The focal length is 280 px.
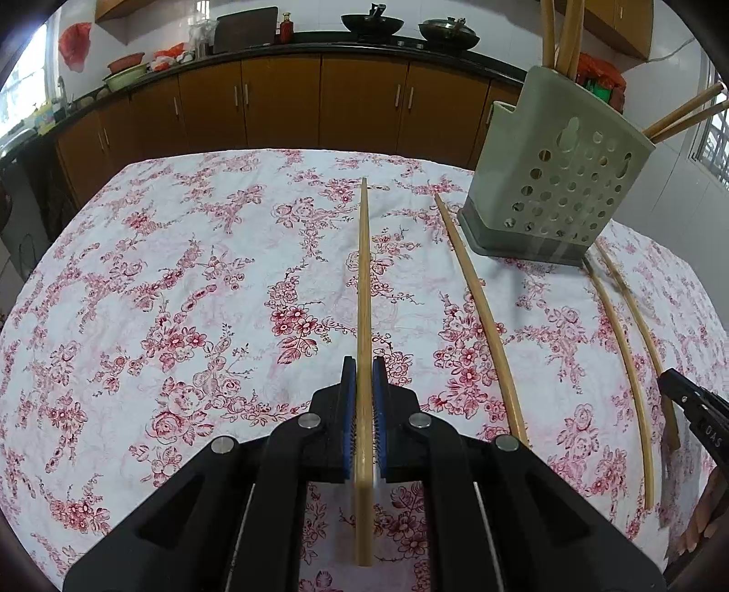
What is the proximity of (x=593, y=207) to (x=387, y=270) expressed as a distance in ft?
0.57

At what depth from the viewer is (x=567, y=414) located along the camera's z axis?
0.386 ft

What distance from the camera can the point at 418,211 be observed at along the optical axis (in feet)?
0.72

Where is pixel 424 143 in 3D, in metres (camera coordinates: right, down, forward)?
(0.287, -0.720, 1.172)

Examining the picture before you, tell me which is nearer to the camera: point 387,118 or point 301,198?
point 301,198

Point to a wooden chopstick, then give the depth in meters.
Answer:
[363,283], 0.162 meters

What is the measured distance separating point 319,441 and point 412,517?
6.2 cm

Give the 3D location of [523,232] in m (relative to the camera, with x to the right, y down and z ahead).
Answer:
(0.118, -0.047, 0.180)

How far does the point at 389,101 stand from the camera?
40.21 inches

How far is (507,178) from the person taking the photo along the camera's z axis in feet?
0.49

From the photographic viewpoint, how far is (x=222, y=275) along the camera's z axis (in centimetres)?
15.7

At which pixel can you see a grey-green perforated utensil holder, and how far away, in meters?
[553, 181], 0.143 meters

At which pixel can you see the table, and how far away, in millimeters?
(182,296), 144 millimeters

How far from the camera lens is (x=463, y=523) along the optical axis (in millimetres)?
40

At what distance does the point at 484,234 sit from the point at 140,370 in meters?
0.23

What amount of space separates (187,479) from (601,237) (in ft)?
1.38

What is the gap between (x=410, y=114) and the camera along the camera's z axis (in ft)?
3.49

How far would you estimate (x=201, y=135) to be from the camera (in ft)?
3.62

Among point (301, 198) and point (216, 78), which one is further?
point (216, 78)

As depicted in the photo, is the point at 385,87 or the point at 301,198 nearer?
the point at 301,198
